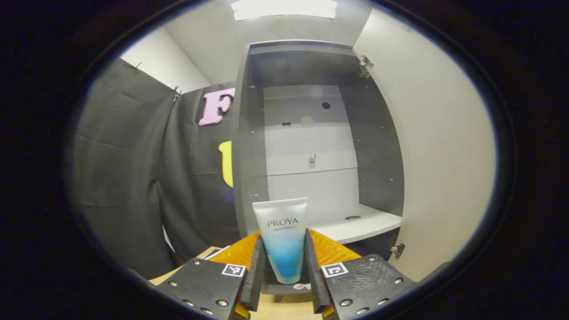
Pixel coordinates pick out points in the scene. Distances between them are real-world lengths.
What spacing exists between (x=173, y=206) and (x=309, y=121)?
107.6cm

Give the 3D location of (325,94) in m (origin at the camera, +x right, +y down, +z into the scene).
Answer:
(0.209, -0.373, 0.607)

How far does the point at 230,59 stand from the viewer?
63.24 inches

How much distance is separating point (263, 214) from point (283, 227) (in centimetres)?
2.3

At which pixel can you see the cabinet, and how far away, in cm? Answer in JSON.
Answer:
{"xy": [311, 133], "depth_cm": 57.5}

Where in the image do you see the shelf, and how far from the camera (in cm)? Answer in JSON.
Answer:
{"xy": [359, 224], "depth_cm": 30.7}

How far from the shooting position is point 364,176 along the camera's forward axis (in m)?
0.482

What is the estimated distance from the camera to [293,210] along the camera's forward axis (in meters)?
0.122

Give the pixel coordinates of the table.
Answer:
(275,310)

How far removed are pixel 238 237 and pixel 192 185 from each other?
48.9 cm

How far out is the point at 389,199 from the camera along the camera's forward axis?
318 mm

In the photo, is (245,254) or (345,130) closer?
(245,254)

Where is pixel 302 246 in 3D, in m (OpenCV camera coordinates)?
(0.019, 0.095, 0.116)

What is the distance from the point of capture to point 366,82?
1.135ft

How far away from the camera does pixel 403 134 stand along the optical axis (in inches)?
9.54

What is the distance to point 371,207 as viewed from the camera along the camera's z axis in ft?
1.369

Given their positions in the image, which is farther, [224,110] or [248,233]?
[224,110]

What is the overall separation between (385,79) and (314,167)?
1.451ft

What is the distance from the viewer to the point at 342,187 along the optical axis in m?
0.539

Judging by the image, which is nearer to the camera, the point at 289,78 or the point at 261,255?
the point at 261,255
